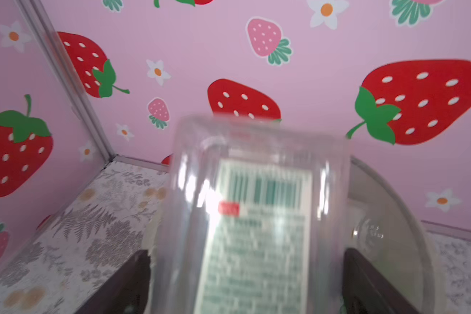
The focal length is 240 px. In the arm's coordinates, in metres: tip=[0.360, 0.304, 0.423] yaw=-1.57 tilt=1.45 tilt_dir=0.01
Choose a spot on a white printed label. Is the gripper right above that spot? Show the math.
White printed label: pixel (252, 233)
Going straight down, the gripper lands at: (243, 265)
Error right in the image ≈ 0.005 m
Error up in the image ≈ 0.000 m
Image right, in the arm's axes = (cos(yaw), sin(yaw)) = (cos(-1.57), sin(-1.57)) = (0.001, -1.000)
Image up, in the arm's axes = (-sin(yaw), cos(yaw)) = (1.000, 0.001)
Move = error right × image right + error up × image up = 0.005 × (0.001, -1.000) + 0.000 × (1.000, 0.001) = (0.000, -0.005) m
New position = tip + move = (0.360, 0.304) + (0.000, -0.005) = (0.360, 0.299) m
Distance to move = √(0.000² + (-0.005)²) = 0.005 m
Lined up (within 0.02 m)? 0.005 < 0.02, so yes
